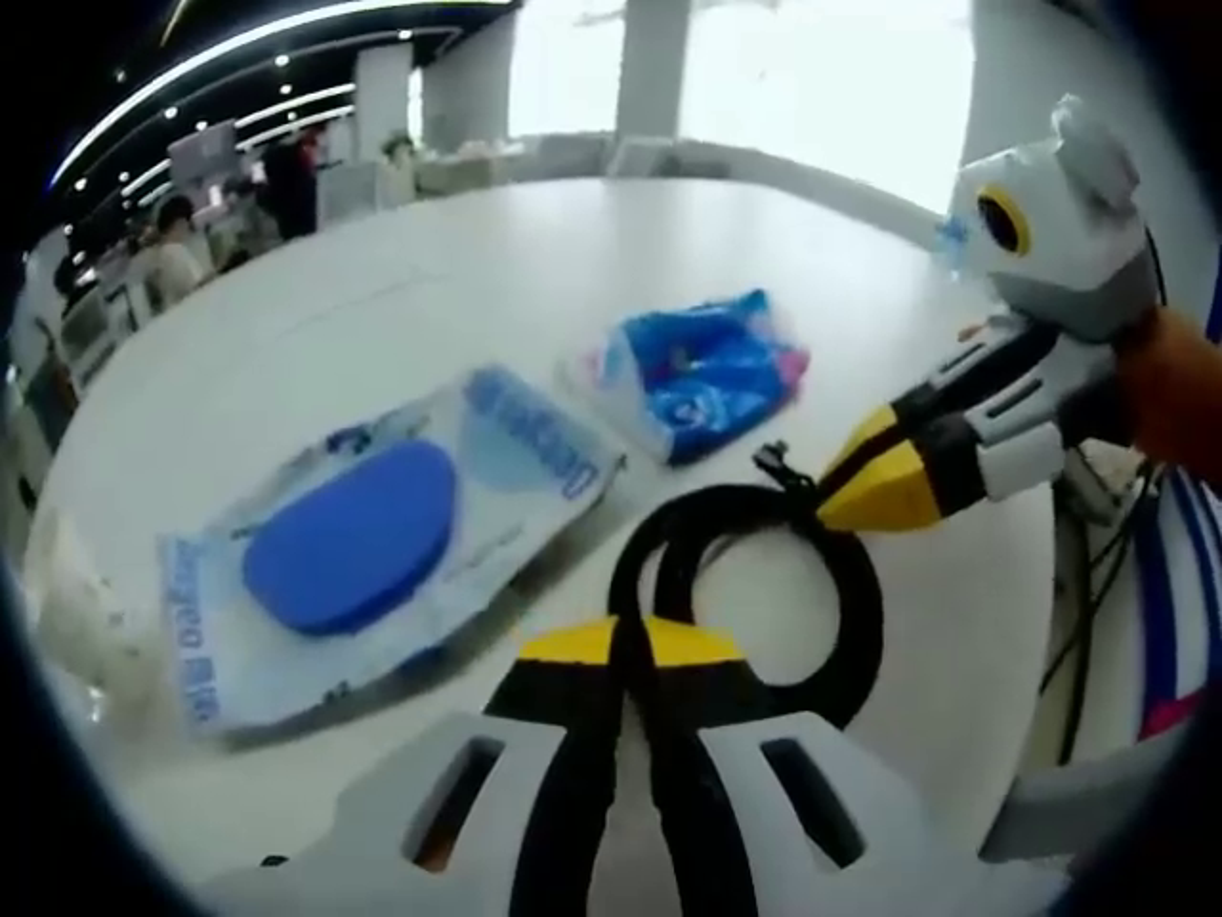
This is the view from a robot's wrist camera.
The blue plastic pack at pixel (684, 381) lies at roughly 21.3 centimetres from the camera.
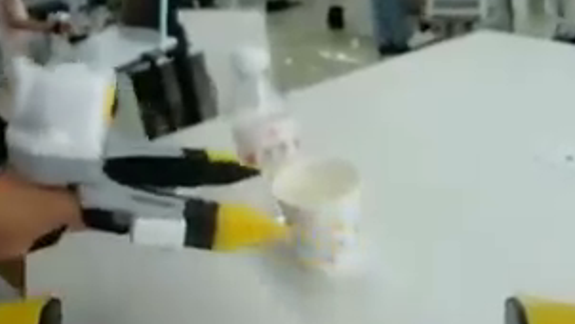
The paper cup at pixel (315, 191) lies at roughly 32.4 centimetres from the camera.
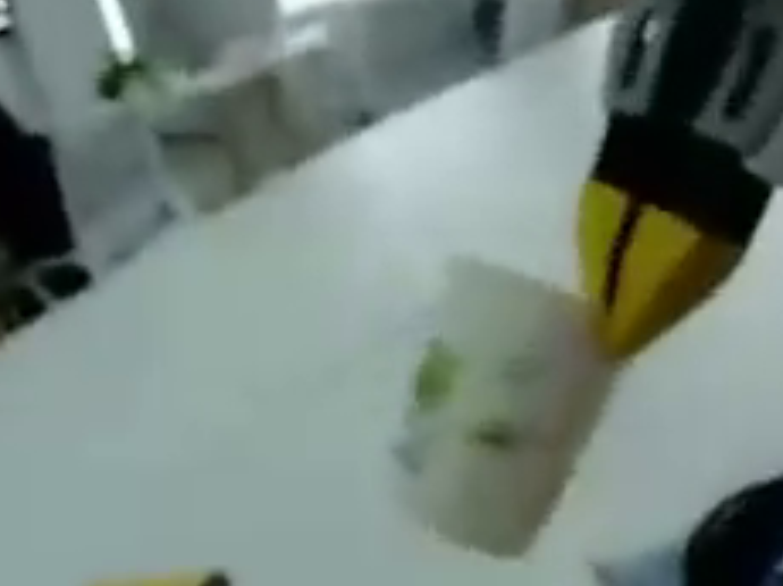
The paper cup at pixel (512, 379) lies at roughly 20.2 centimetres from the camera.
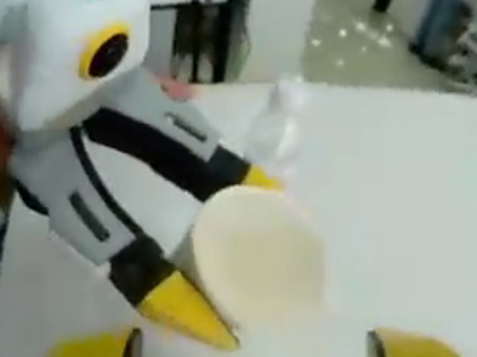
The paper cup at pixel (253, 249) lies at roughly 16.5 centimetres from the camera.
